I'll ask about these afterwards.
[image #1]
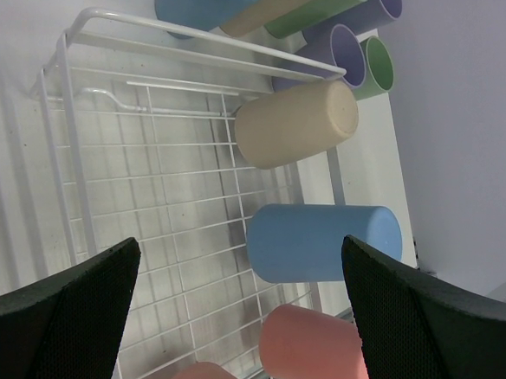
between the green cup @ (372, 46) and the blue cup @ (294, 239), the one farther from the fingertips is the green cup.
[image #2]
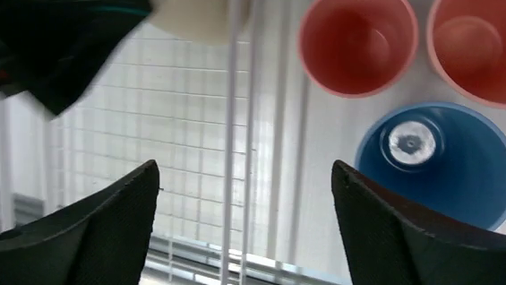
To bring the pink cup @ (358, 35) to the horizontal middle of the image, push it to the left.
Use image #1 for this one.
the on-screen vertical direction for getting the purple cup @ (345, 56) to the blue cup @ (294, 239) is down
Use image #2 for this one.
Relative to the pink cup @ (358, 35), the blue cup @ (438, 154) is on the right in the image.
